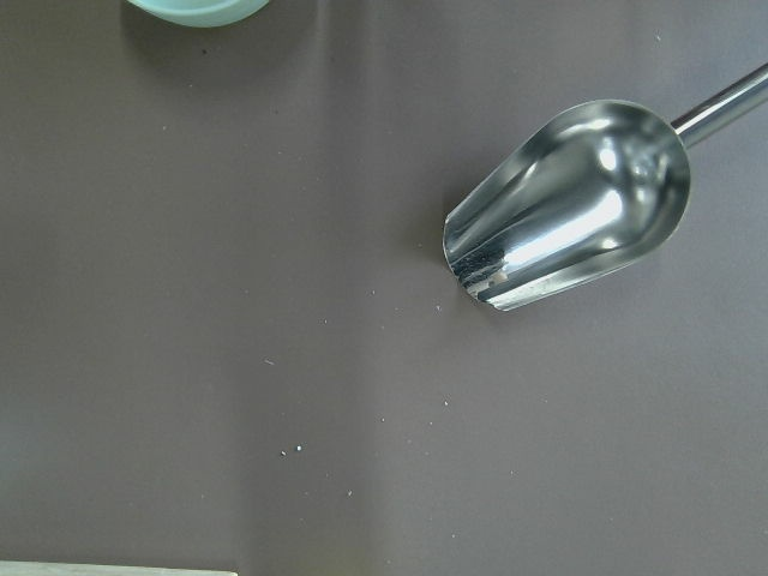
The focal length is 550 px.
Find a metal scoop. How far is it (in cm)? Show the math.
Position in the image: (591, 195)
Edge pixels: (570, 108), (661, 244)
Size in the image = √((661 - 570)² + (244 - 108)²) = 164 px
Physical size ≈ 9.5 cm
Distance from the camera = focal length · physical size / size in the image = 550 · 9.5 / 164 = 31.9 cm
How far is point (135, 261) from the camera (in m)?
0.38
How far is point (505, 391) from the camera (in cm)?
36.1
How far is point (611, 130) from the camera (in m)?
0.32
